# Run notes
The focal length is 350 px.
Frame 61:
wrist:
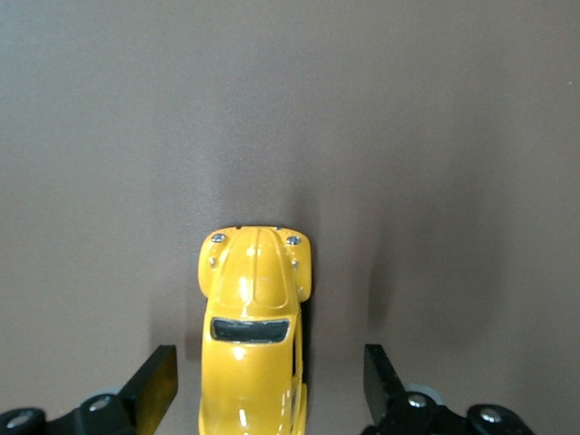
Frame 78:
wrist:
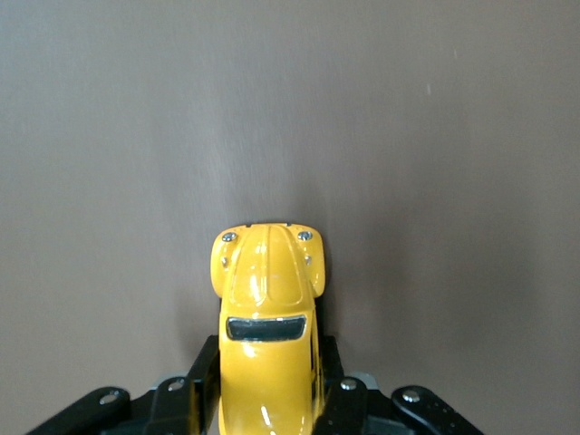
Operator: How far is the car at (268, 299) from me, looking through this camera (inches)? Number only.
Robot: 5
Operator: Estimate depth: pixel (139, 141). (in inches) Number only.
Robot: 6
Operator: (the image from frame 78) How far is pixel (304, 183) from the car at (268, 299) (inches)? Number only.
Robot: 2
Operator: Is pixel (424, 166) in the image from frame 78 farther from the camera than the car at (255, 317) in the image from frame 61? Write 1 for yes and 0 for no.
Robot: 1
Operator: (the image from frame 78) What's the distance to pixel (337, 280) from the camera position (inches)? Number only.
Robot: 6
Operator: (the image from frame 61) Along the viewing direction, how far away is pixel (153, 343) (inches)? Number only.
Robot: 6
